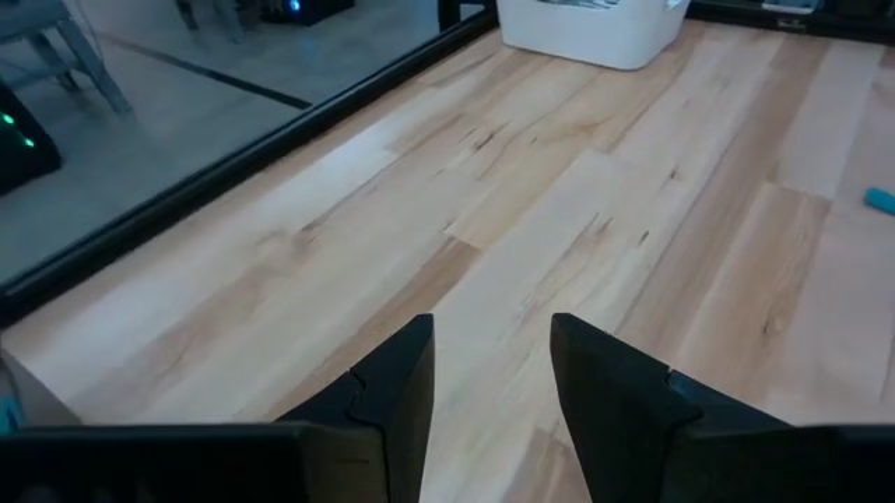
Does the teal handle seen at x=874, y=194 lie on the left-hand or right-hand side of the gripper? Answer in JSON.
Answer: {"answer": "right"}
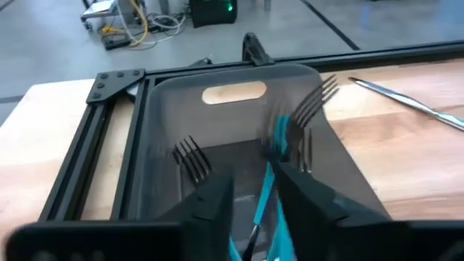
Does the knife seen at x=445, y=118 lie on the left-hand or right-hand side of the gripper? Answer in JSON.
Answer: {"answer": "right"}
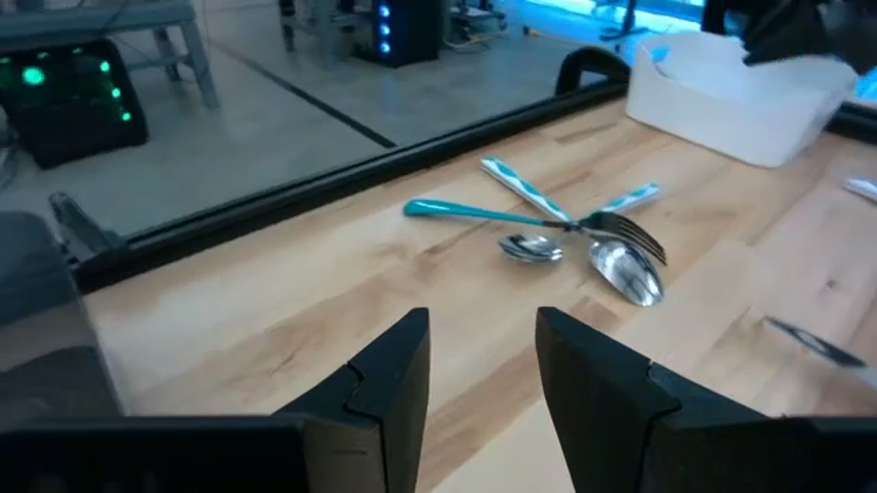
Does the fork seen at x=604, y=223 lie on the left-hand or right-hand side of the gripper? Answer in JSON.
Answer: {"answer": "right"}
